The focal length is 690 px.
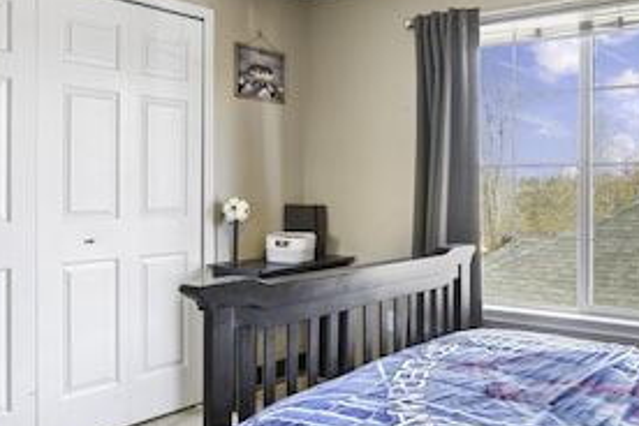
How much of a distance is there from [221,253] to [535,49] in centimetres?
212

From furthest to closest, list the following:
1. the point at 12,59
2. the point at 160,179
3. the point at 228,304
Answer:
the point at 160,179 → the point at 12,59 → the point at 228,304

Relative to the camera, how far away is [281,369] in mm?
4029

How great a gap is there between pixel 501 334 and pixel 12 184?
87.9 inches

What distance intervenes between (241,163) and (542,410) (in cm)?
275

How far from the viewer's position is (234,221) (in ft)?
13.5

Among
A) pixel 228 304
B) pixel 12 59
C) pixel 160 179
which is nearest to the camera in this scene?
pixel 228 304

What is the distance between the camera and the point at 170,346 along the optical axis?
388 centimetres

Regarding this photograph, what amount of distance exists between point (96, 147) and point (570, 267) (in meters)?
2.50

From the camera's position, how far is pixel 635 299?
336cm

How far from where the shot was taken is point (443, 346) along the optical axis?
2.54 m

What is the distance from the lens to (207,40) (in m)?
3.97

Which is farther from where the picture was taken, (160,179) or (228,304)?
(160,179)

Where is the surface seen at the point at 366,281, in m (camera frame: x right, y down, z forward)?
(0.19, 0.26, 2.61)

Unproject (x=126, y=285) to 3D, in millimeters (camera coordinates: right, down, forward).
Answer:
(-983, 374, 3647)

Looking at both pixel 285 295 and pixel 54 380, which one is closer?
pixel 285 295

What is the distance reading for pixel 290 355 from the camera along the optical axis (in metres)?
2.30

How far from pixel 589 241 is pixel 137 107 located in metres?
2.45

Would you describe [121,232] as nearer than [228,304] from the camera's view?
No

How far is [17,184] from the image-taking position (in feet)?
10.5

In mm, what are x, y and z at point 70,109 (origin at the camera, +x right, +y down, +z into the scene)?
(-1172, -491, 3385)

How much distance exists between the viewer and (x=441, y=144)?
3.76m

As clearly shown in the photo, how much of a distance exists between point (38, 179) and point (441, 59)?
2.15 meters
